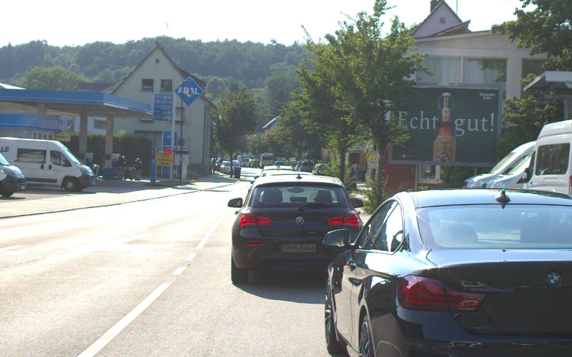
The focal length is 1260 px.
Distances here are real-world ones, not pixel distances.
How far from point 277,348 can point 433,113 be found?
3333 centimetres

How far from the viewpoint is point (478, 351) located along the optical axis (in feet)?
20.8

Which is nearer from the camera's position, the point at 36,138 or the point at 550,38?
the point at 550,38

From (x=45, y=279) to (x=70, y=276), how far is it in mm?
490

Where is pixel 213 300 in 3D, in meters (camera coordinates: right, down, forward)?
(-0.82, 1.38, 14.33)

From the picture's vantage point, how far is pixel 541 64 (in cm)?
4928

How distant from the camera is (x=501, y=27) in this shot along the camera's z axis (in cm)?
4310

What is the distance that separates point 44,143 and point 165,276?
45.1m

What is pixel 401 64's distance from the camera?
4099 cm

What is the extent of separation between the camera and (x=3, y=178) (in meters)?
51.6

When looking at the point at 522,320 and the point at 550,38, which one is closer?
the point at 522,320

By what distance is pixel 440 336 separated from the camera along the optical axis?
20.9 feet

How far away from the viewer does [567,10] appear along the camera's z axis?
4098cm

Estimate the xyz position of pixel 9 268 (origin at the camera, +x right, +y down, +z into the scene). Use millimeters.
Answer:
(-4033, 1312, 18447)

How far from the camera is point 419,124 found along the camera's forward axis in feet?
143

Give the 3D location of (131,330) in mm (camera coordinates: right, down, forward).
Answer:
(-1426, 1397, 11685)

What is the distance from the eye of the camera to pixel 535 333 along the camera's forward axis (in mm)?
6328

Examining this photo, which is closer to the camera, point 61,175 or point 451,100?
point 451,100

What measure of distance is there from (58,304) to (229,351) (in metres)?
4.11

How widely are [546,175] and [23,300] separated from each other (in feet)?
65.6

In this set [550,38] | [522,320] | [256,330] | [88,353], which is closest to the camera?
[522,320]

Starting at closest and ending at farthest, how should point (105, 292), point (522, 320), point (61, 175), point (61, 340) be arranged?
point (522, 320) < point (61, 340) < point (105, 292) < point (61, 175)

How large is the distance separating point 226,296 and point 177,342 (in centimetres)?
392
